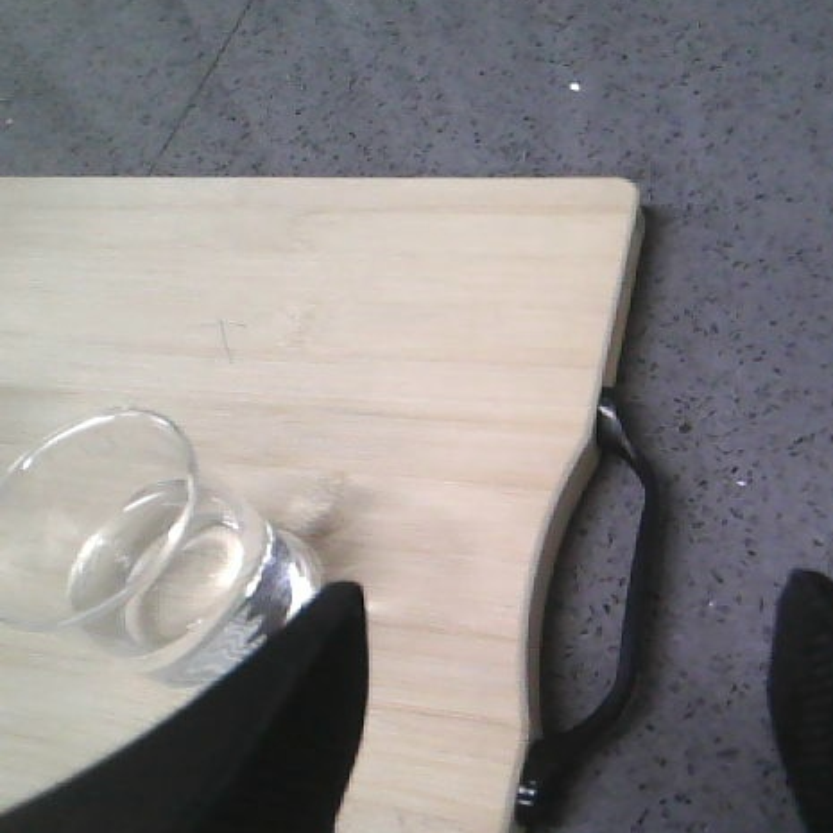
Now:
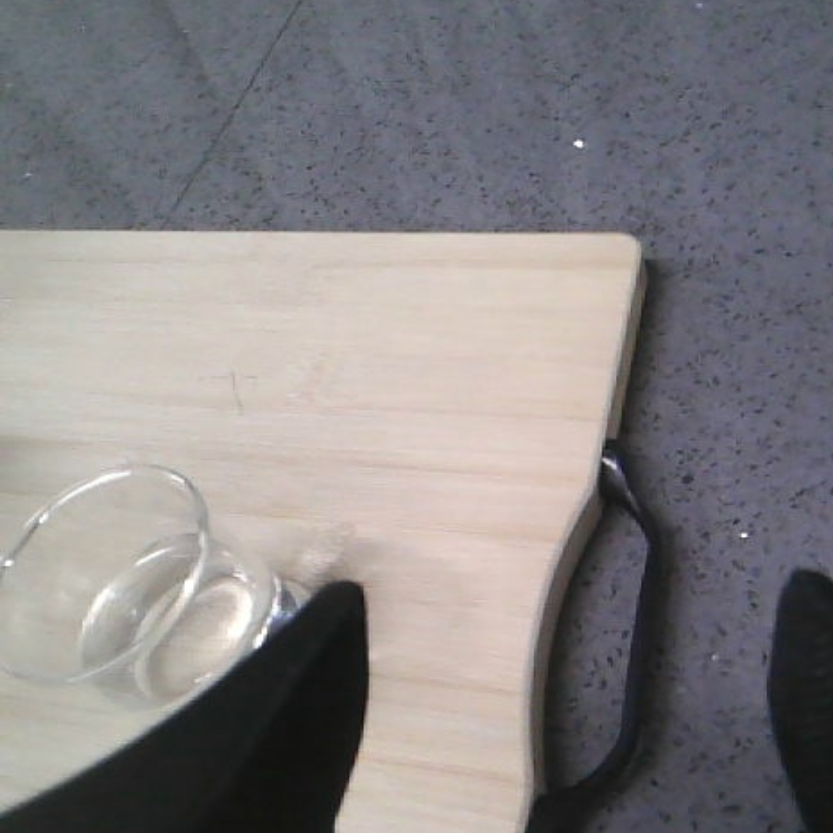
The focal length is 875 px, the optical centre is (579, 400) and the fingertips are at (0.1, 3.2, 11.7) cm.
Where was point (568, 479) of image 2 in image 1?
[564, 427]
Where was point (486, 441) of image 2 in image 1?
[480, 389]
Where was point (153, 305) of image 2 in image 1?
[139, 253]
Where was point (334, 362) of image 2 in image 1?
[324, 310]
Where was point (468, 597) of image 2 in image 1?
[463, 545]
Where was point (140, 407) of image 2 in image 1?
[128, 356]
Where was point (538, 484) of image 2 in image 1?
[533, 432]
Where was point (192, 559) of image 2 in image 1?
[182, 506]
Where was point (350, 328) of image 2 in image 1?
[340, 276]
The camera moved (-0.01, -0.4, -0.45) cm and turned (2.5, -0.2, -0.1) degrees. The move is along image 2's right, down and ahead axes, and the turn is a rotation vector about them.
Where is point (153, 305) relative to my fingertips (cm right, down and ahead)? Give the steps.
In image 1: (139, 253)
Lens distortion: small, but the parallax is too slight for a reliable depth
Estimated depth ≈ 32.0 cm
Right of the camera = (x − centre x) × depth ÷ focal length = (153 − 579) × 32.0 ÷ 875 = -15.6 cm
Down from the camera = (y − centre y) × depth ÷ focal length = (305 − 400) × 32.0 ÷ 875 = -3.5 cm
Offset = (right, down, depth) − fingertips = (-15.6, -3.5, 32.0) − (0.1, 3.2, 11.7) = (-15.7, -6.7, 20.3) cm
Would the fingertips close on that exact spot? no
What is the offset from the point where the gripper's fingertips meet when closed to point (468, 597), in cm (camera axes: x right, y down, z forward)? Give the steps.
In image 1: (463, 545)
Lens distortion: small, but the parallax is too slight for a reliable depth
Estimated depth ≈ 22.8 cm
Right of the camera = (x − centre x) × depth ÷ focal length = (468 − 579) × 22.8 ÷ 875 = -2.9 cm
Down from the camera = (y − centre y) × depth ÷ focal length = (597 − 400) × 22.8 ÷ 875 = 5.1 cm
Offset = (right, down, depth) − fingertips = (-2.9, 5.1, 22.8) − (0.1, 3.2, 11.7) = (-3.0, 1.9, 11.1) cm
Would the fingertips close on that exact spot? no
